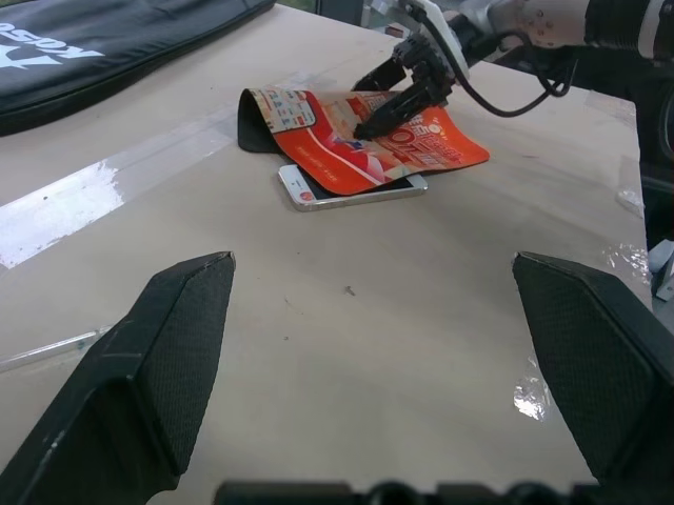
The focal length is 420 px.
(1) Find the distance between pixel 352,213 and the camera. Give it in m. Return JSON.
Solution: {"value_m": 0.311}
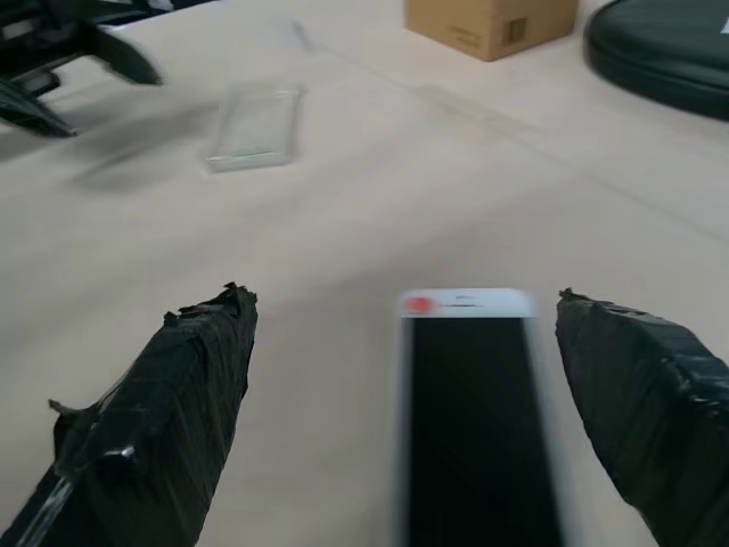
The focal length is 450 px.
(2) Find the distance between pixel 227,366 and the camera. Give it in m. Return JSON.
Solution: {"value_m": 0.081}
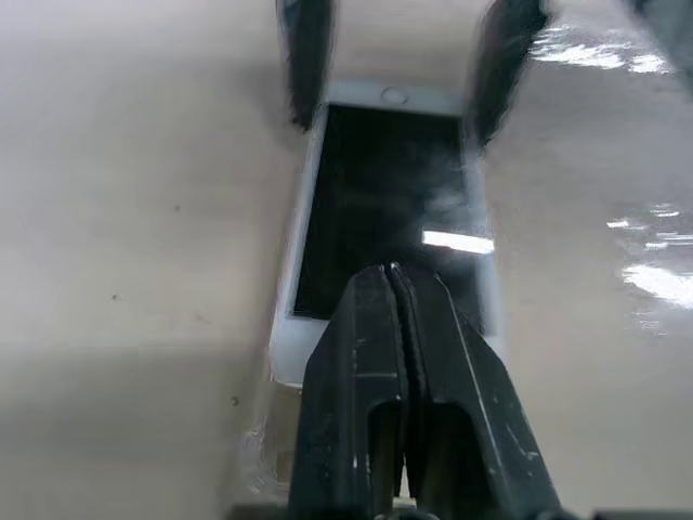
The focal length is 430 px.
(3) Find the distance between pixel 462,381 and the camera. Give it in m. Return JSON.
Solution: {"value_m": 0.061}
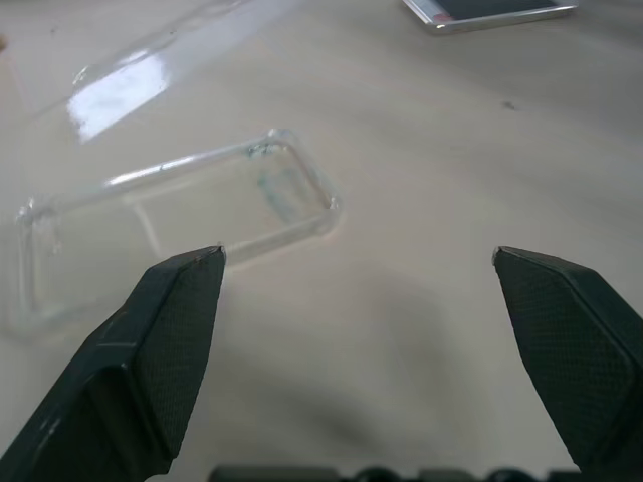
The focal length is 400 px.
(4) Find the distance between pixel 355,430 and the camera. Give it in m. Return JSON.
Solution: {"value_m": 0.105}
